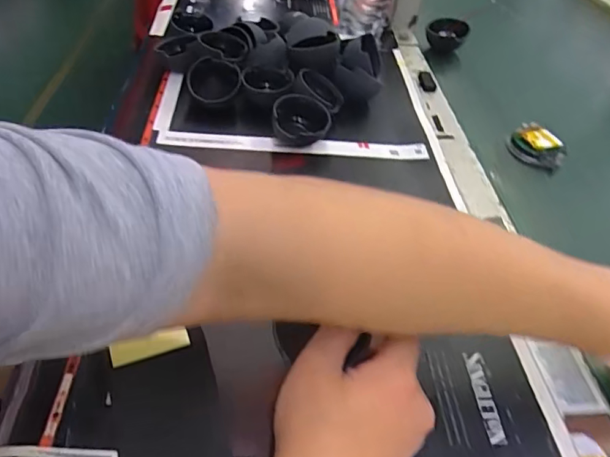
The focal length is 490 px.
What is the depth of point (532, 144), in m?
0.543
